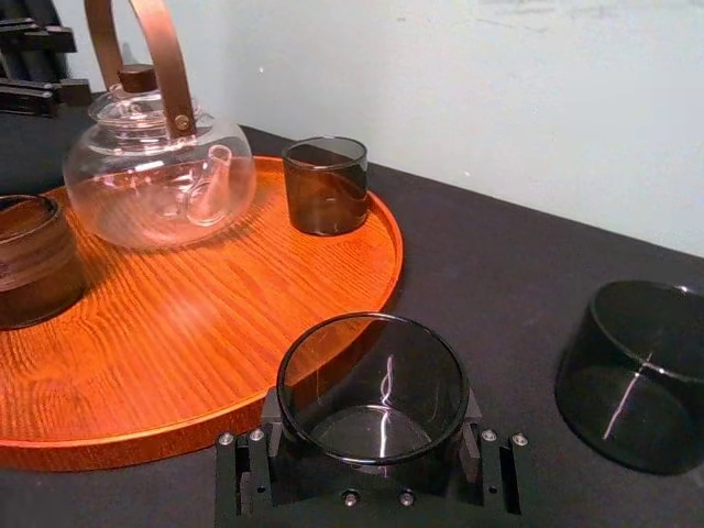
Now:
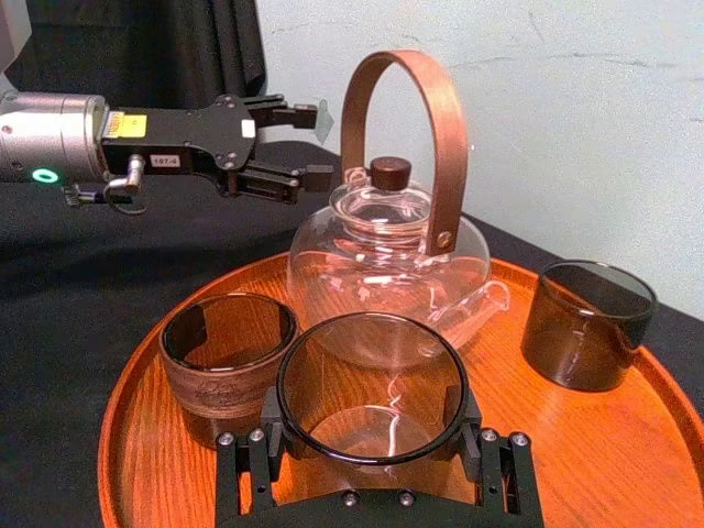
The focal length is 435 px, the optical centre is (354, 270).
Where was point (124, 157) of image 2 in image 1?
out of view
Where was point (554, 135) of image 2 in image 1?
[316, 48]
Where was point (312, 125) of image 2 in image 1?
[73, 49]
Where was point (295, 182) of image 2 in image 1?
[48, 94]
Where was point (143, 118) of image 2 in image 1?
out of view
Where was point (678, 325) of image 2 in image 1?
[420, 185]
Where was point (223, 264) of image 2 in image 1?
hidden
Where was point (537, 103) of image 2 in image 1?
[297, 21]
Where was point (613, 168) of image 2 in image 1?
[361, 70]
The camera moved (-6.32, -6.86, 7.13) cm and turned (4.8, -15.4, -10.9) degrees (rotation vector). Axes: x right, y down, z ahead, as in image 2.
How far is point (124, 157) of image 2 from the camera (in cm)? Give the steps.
Same point in image 1: out of view, so can't triangulate
Depth: about 28.9 cm
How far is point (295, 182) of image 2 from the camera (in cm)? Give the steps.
Same point in image 1: (48, 94)
Lens distortion: small
With the camera's turn undone = (48, 94) rotated by (-4.8, 15.4, 10.9) degrees = (232, 117)
Disparity in y = 117 - 182 = -65 px
Pixels from centre = 117 - 270 = -153 px
Depth = (focal length * move down - pixels from centre * move ahead) / disparity = (435 * (-6.86) - (-153) * 7.13) / (-65) = (-2984.1 - (-1090.89)) / (-65) = -1893.21 / (-65) = 29.1 cm
